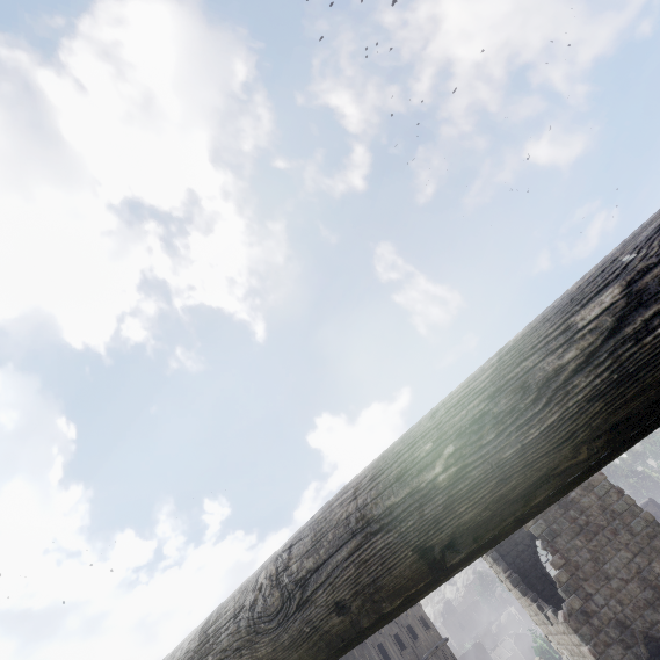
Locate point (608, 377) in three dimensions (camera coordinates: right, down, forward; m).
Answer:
(0.76, 0.13, 1.05)

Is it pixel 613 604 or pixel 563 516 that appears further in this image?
pixel 563 516

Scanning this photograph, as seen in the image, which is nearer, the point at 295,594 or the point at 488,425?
the point at 488,425

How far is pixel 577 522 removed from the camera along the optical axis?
1745 centimetres

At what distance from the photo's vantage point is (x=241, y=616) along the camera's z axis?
5.23 ft

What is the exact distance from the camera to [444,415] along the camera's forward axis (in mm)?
1325

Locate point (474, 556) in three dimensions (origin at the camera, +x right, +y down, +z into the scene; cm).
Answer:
(48, 75, 129)

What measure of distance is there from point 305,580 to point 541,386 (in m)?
1.11

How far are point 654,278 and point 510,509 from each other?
0.78m

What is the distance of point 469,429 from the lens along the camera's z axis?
124cm

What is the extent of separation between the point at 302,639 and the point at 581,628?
65.9 feet

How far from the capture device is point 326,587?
139 centimetres

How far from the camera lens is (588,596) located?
15.9 metres

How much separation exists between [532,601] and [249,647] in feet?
74.4

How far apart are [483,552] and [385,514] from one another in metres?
0.34

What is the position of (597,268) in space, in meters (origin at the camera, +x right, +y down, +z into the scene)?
(0.84, -0.19, 1.20)

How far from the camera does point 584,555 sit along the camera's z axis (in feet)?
54.9

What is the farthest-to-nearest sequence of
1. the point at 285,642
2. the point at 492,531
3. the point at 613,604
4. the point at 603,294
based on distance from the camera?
the point at 613,604 → the point at 285,642 → the point at 492,531 → the point at 603,294

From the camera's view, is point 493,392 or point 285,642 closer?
point 493,392

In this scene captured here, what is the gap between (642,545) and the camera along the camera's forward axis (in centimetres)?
1651

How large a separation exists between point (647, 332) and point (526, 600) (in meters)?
24.0

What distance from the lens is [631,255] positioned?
112 cm

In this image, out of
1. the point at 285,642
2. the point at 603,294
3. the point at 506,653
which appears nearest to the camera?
the point at 603,294
